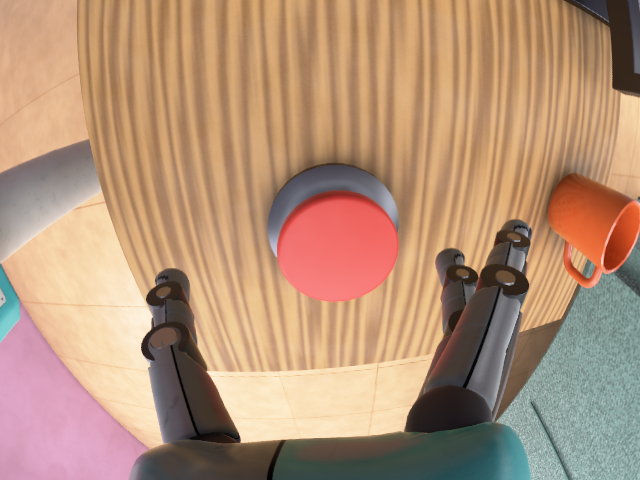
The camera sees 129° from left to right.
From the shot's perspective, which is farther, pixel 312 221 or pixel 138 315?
pixel 138 315

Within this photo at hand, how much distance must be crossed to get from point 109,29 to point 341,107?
0.717 feet

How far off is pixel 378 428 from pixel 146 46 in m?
2.671

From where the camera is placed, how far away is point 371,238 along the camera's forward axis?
0.197 metres

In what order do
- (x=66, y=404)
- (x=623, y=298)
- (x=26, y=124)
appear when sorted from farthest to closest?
(x=66, y=404) > (x=26, y=124) > (x=623, y=298)

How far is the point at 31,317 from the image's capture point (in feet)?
4.480

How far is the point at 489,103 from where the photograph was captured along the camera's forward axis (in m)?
0.196

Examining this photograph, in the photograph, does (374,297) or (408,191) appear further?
(374,297)

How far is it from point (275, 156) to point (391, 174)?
95 mm

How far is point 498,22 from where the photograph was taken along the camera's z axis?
0.523 feet

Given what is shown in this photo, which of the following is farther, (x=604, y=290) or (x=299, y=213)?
(x=604, y=290)

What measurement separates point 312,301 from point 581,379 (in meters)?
1.185

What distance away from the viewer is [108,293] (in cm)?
125.3

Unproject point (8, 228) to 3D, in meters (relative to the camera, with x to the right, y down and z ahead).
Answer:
(-0.580, -0.021, 0.297)

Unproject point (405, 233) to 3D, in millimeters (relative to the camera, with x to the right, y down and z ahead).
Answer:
(78, -6, 252)

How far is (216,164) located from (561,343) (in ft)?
4.371

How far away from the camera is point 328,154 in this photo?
21.6 centimetres

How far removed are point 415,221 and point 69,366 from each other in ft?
9.573

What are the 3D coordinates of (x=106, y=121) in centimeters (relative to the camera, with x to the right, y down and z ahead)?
(-18.9, -10.5, 18.6)

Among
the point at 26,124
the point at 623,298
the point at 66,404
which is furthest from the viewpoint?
the point at 66,404

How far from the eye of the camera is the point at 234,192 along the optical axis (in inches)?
8.92

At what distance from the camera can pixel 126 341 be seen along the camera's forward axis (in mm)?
1434

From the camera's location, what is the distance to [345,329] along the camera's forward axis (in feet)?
1.001
